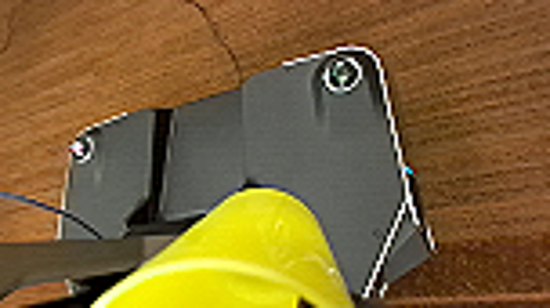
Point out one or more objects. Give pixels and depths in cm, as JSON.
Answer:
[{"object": "yellow bowl", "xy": [237, 266], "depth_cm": 9.1}]

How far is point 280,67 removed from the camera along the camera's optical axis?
1.805 feet

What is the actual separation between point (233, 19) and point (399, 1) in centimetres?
40.7

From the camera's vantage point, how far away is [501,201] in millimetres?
560

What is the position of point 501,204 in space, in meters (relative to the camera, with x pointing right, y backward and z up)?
(0.389, -0.557, -0.087)

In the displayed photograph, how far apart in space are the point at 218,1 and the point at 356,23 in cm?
39.0

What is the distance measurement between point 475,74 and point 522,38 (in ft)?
0.345

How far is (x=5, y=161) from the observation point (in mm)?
1129

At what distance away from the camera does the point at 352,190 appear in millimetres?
443

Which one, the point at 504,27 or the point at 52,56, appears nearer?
the point at 504,27

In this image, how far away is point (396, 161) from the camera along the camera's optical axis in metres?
0.433

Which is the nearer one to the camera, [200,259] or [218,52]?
[200,259]

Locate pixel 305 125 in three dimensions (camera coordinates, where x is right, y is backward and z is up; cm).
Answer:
(4.7, -50.1, 4.4)

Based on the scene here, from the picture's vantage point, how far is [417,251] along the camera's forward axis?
0.446 meters

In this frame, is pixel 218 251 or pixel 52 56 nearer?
pixel 218 251

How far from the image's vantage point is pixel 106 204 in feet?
2.039

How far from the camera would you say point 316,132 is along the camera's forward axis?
1.607 feet

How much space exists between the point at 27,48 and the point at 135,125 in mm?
817
